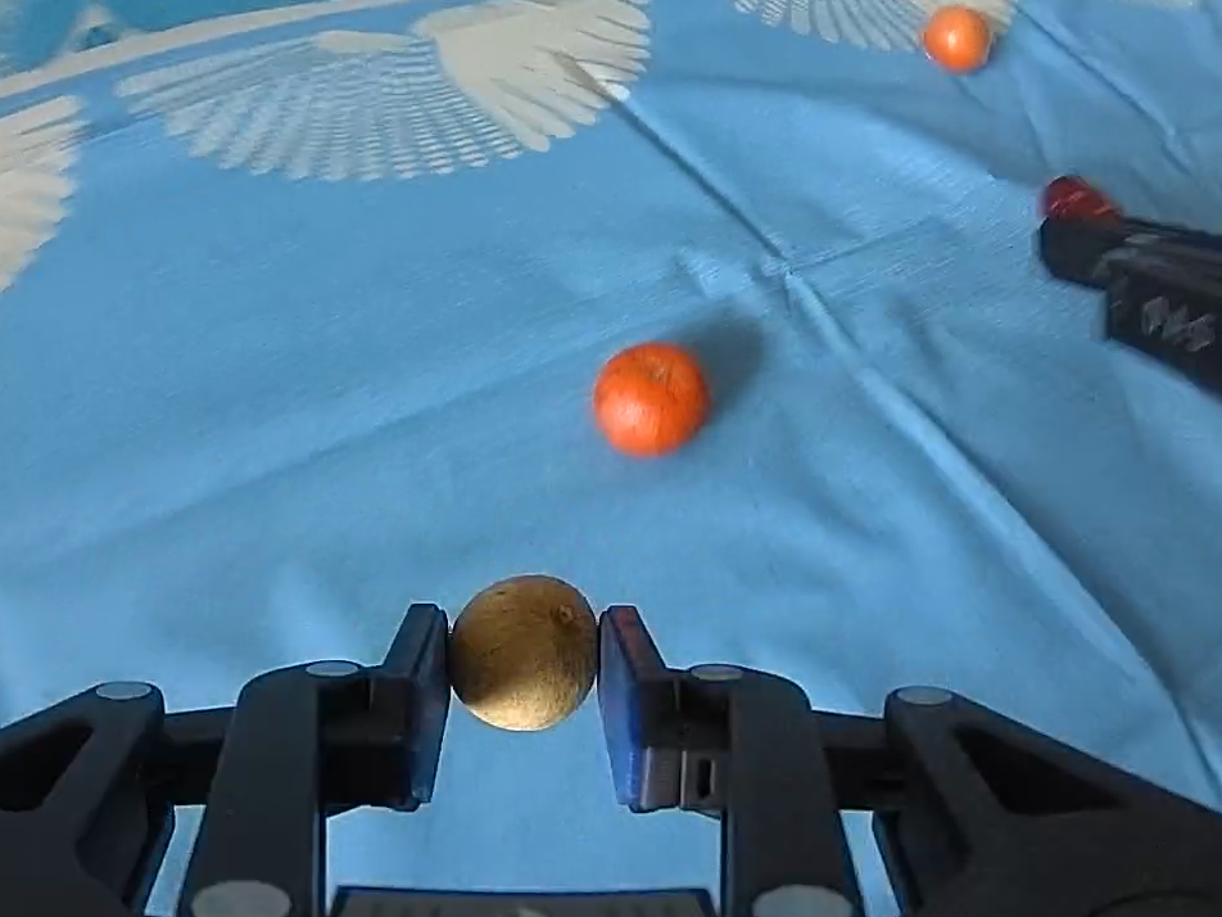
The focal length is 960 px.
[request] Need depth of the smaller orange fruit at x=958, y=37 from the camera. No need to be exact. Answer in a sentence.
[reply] It's about 18 inches away.
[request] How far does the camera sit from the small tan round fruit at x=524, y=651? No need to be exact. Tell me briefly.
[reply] Estimated at 5 inches.
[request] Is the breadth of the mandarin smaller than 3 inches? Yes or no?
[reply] yes
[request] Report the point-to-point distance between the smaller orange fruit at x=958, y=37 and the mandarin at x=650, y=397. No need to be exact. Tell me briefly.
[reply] Best guess: 12 inches.
